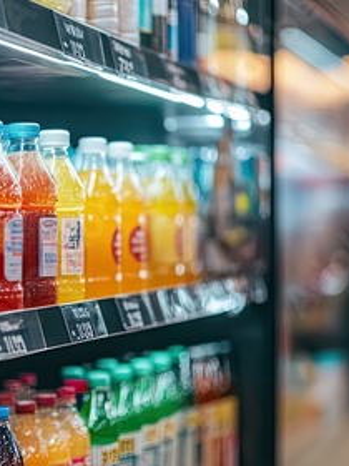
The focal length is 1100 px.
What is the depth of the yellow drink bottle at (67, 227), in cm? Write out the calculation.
Opposite edges: (57, 129), (77, 301)
True size ≈ 29.6 cm
Size in pixels = √((77 − 57)² + (301 − 129)²) = 173 px
Distance from the camera = focal length × true size / size in pixels = 1100 × 29.6 / 173 = 188.2 cm
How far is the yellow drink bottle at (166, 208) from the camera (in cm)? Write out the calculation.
Opposite edges: (161, 145), (167, 287)
True size ≈ 30.4 cm
Size in pixels = √((167 − 161)² + (287 − 145)²) = 142 px
Distance from the camera = focal length × true size / size in pixels = 1100 × 30.4 / 142 = 235.5 cm
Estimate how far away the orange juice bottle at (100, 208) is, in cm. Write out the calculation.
Opposite edges: (96, 136), (105, 297)
True size ≈ 30.1 cm
Size in pixels = √((105 − 96)² + (297 − 136)²) = 161 px
Distance from the camera = focal length × true size / size in pixels = 1100 × 30.1 / 161 = 205.7 cm
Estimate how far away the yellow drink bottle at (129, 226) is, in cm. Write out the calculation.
Opposite edges: (123, 141), (137, 292)
True size ≈ 29.9 cm
Size in pixels = √((137 − 123)² + (292 − 141)²) = 152 px
Distance from the camera = focal length × true size / size in pixels = 1100 × 29.9 / 152 = 216.4 cm
